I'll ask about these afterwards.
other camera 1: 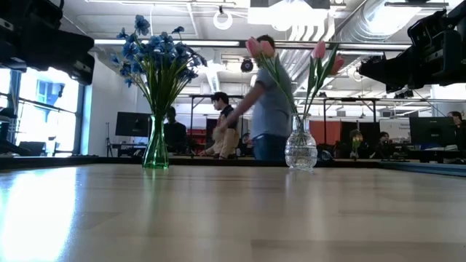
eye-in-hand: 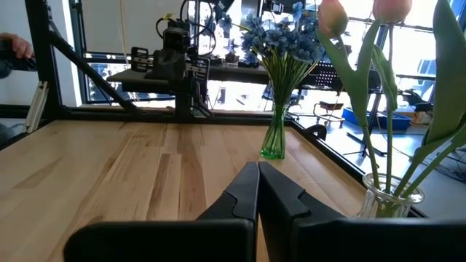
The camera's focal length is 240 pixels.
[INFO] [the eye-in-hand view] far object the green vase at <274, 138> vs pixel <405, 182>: green vase at <274, 138>
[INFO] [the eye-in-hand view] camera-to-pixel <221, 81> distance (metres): 1.100
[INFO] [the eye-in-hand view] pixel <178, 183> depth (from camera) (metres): 0.425
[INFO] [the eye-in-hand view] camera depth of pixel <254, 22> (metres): 0.462
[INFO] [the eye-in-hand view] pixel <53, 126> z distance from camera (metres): 0.619
